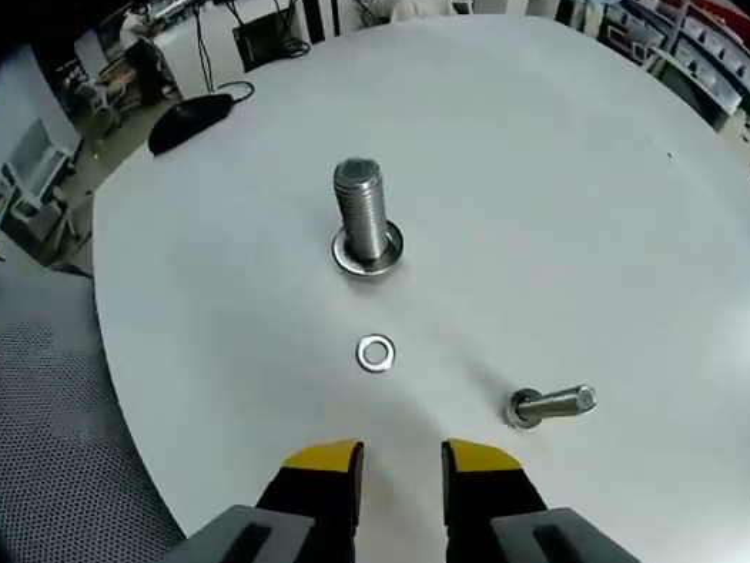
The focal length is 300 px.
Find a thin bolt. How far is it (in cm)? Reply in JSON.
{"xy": [552, 404], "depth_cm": 9.3}
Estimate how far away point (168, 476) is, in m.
0.12
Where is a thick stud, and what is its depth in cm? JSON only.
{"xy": [365, 218], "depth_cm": 12.2}
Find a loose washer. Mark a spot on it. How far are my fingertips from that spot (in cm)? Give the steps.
Where the fingertips would meet: at (413, 434), depth ~ 12.8 cm
Loose washer: at (374, 352), depth ~ 14.8 cm
Forward = object depth - fingertip depth = 14.8 - 12.8 = 2.0 cm
Right of the fingertips ~ -1.8 cm
Down from the fingertips ~ -3.5 cm
Straight-line distance = sqrt(forward**2 + right**2 + down**2) = sqrt(2.0**2 + (-1.8)**2 + (-3.5)**2) = 4.4 cm
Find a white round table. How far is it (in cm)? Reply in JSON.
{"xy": [599, 183], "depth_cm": 19.2}
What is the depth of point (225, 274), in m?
0.17
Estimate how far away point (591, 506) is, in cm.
11.0
